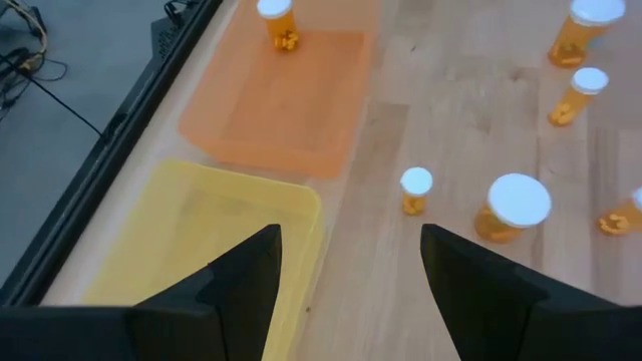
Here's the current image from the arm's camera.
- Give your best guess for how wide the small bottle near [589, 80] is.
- Somewhere near 1.0 inches.
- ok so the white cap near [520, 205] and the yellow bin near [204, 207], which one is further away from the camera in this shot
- The yellow bin, it's more distant.
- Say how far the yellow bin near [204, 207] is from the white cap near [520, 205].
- Looks like 12.6 inches.
